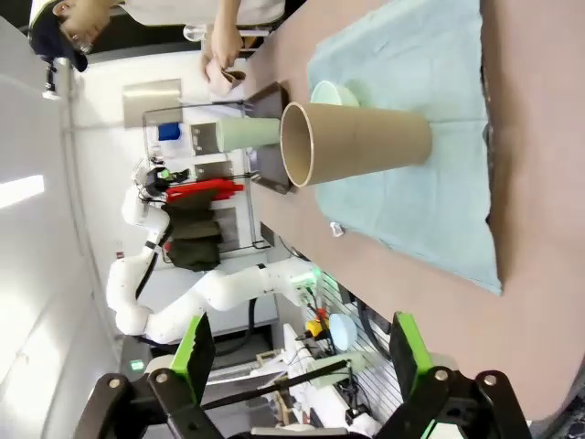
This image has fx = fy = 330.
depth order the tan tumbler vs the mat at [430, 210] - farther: The mat.
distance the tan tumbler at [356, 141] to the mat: 13.6 cm.
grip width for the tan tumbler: 7.6 cm.
